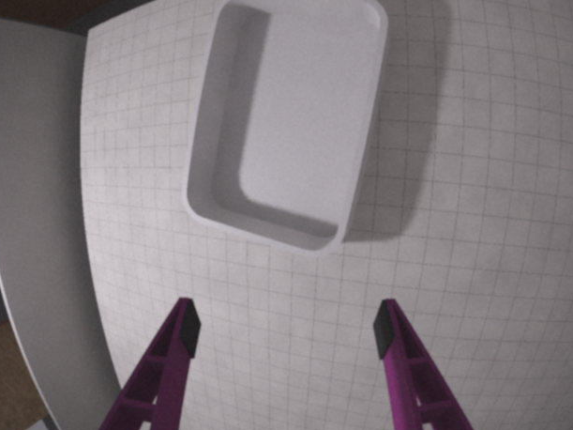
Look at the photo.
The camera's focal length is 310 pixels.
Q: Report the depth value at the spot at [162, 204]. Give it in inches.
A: 18.2 in.
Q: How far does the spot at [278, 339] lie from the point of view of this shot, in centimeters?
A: 43.5 cm.
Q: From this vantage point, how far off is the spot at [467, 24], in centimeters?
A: 27.5 cm.
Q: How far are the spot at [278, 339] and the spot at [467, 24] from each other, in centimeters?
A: 49.2 cm.
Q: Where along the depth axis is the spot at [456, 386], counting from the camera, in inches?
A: 13.9 in.
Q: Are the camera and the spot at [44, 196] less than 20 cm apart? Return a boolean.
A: False
